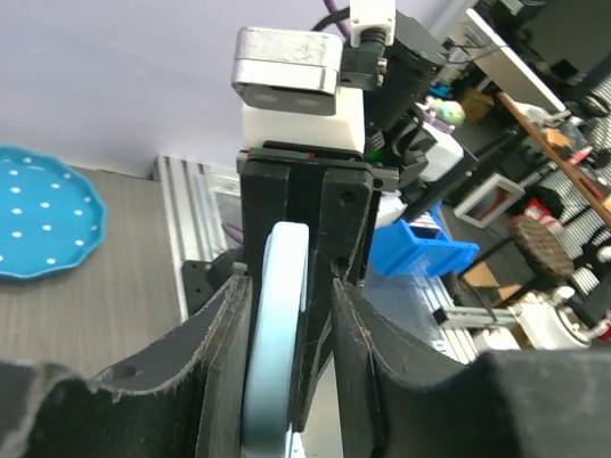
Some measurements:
For this image, determine the depth of point [388, 122]. In m, please. Answer in JSON. Answer: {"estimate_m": 0.268}
checking depth order, point [526, 220] or point [483, 329] nearer the camera? Answer in JSON. Answer: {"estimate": "point [483, 329]"}
Note to self: check how much farther point [543, 248] is from the camera than point [316, 142]. In m, please. Answer in JSON. Answer: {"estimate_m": 1.768}
Compare the depth of point [519, 68] and point [560, 197]; which is closer to the camera? Answer in JSON. Answer: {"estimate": "point [519, 68]"}
Please estimate how far point [483, 329] lies from point [519, 68]. In m, please. Answer in JSON. Answer: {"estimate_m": 0.533}
